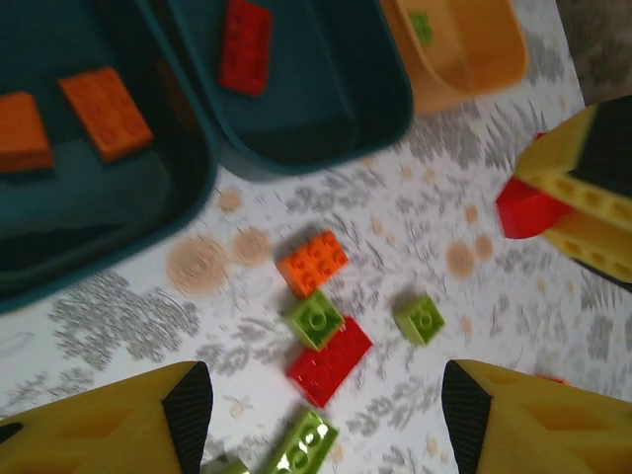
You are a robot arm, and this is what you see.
Operator: In a Cartesian frame with y pointing up over the image, would subtracting the y of the orange brick at x=321, y=257 from the y of the orange lego at x=97, y=94 give a negative or positive number?
[A] positive
[B] negative
Robot: [A]
Operator: Someone faces the lens and wants the orange brick at x=321, y=257. Starting from the orange lego at x=97, y=94, which way should they reach, their right or left?
[A] right
[B] left
Robot: [B]
Operator: If the image were spun a whole turn in its own plane, would the orange lego at x=97, y=94 lie to the left or right of the red block at x=319, y=372?
[A] right
[B] left
Robot: [B]
